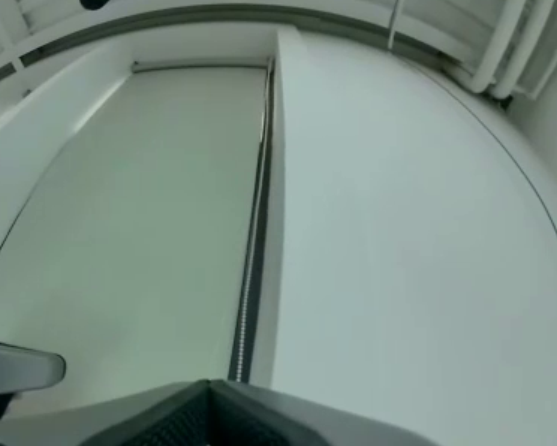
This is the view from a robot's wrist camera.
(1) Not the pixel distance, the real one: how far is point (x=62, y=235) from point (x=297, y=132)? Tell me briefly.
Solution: About 594 millimetres, straight-line.
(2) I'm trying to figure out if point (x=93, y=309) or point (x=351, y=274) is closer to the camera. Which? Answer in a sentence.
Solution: The closer one is point (x=351, y=274).
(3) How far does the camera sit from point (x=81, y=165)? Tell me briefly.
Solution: Close to 557 millimetres.
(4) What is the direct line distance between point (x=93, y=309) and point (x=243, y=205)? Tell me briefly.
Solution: Just about 416 millimetres.
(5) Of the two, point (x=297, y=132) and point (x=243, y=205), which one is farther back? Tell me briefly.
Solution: Farther: point (x=243, y=205)
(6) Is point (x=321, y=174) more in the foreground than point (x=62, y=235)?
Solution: Yes
